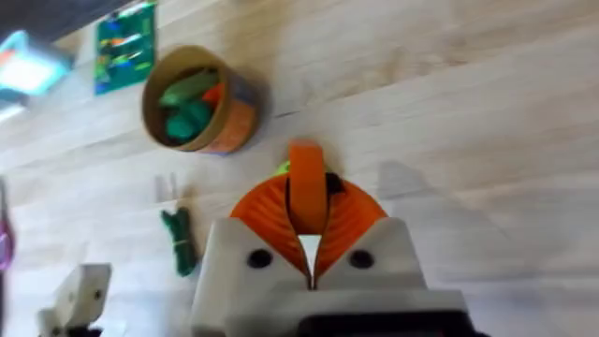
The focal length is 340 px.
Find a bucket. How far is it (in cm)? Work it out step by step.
Position in the image: (226, 135)
Edges: (143, 94), (256, 104)
Size in pixels = √((256 − 143)² + (104 − 94)²) = 113 px
True size ≈ 14.9 cm
Distance from the camera = focal length × true size ÷ size in pixels = 340 × 14.9 ÷ 113 = 44.8 cm
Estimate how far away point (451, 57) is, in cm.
40.0
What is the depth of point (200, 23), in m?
0.567
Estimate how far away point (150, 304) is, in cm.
51.1
